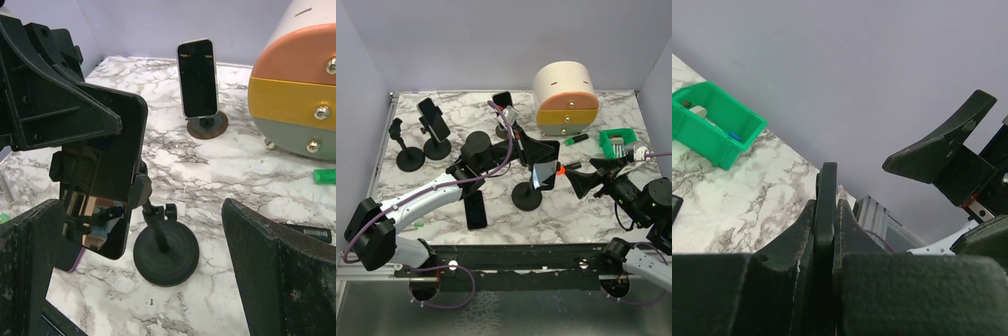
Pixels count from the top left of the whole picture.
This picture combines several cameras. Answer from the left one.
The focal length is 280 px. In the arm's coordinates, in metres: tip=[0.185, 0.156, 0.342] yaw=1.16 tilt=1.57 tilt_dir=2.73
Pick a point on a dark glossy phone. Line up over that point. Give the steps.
Dark glossy phone: pixel (104, 175)
Where the gripper would land: (211, 326)
Gap right in the image: about -0.043 m
Gap up in the image: about 0.059 m
Image right, in the arm's axes = (cos(yaw), sin(yaw)) = (cos(1.16), sin(1.16)) = (0.399, 0.917)
Image up, in the arm's axes = (-sin(yaw), cos(yaw)) = (-0.917, 0.399)
Move = gap right * image right + gap up * image up = -0.043 * (0.399, 0.917) + 0.059 * (-0.917, 0.399) = (-0.071, -0.016) m
Goal = tip + move = (0.185, 0.156) + (-0.071, -0.016) = (0.114, 0.140) m
Length of the move = sqrt((-0.071)^2 + (-0.016)^2) = 0.073 m
Lined up before the move (within 0.02 m)? 0.073 >= 0.02, so no
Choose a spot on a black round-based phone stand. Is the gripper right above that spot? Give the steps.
Black round-based phone stand: pixel (166, 255)
Where the gripper would land: (211, 326)
Gap right in the image: about -0.059 m
Gap up in the image: about 0.107 m
Image right, in the arm's axes = (cos(yaw), sin(yaw)) = (cos(1.16), sin(1.16)) = (0.399, 0.917)
Image up, in the arm's axes = (-sin(yaw), cos(yaw)) = (-0.917, 0.399)
Move = gap right * image right + gap up * image up = -0.059 * (0.399, 0.917) + 0.107 * (-0.917, 0.399) = (-0.122, -0.011) m
Goal = tip + move = (0.185, 0.156) + (-0.122, -0.011) = (0.063, 0.145) m
Length of the move = sqrt((-0.122)^2 + (-0.011)^2) = 0.122 m
Lined up (within 0.02 m)? 0.122 >= 0.02, so no
